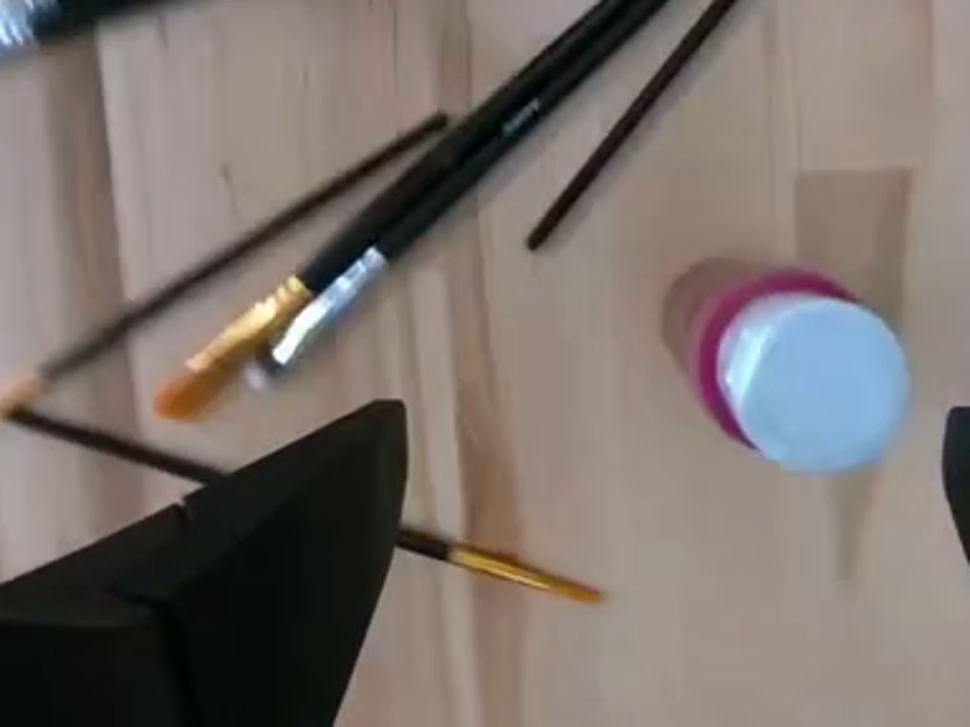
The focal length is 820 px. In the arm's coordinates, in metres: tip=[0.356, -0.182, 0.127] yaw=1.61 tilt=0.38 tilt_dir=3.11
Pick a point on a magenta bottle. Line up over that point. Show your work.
Magenta bottle: pixel (789, 367)
Spot straight below the gripper: (632, 396)
Error right in the image ≈ 0.018 m
Error up in the image ≈ 0.011 m
Image right, in the arm's axes = (cos(yaw), sin(yaw)) = (cos(1.61), sin(1.61)) = (-0.039, 0.999)
Image up, in the arm's axes = (-sin(yaw), cos(yaw)) = (-0.999, -0.039)
Move = error right × image right + error up × image up = 0.018 × (-0.039, 0.999) + 0.011 × (-0.999, -0.039) = (-0.012, 0.018) m
Target = tip + move = (0.356, -0.182) + (-0.012, 0.018) = (0.344, -0.164) m
Distance to move = √((-0.012)² + 0.018²) = 0.022 m
Lined up before moving (within 0.02 m)? 0.022 ≥ 0.02, so no
